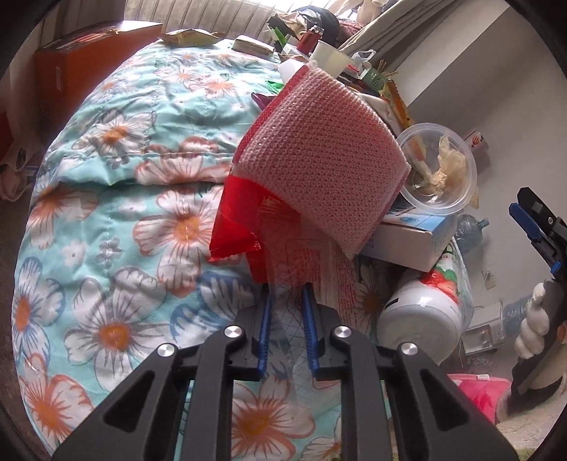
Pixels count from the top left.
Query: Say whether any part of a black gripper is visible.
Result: Yes, black gripper parts are visible at the bottom of the photo.
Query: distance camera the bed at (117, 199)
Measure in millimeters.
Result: Approx. 105 millimeters.
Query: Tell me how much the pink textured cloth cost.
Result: Can't tell from the photo.
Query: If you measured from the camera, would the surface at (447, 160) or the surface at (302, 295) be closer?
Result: The surface at (302, 295).
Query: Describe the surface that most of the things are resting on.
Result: They are on a bed-like surface covered with light blue fabric with a large flower print.
